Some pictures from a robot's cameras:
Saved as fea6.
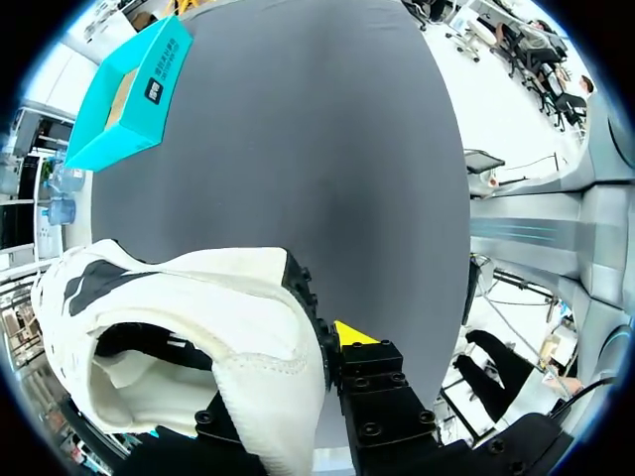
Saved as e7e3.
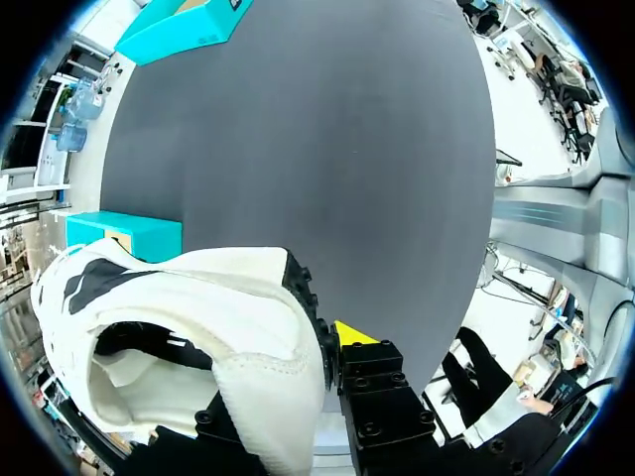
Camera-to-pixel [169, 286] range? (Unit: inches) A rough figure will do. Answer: It's roughly 3 inches from the lens.
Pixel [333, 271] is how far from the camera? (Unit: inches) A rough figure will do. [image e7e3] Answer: Maybe 15 inches.
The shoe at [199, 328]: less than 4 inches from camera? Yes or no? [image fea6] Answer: yes
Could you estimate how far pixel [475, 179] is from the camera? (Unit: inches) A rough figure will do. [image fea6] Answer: The depth is 31 inches.
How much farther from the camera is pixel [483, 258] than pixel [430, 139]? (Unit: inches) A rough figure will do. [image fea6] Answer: by 16 inches
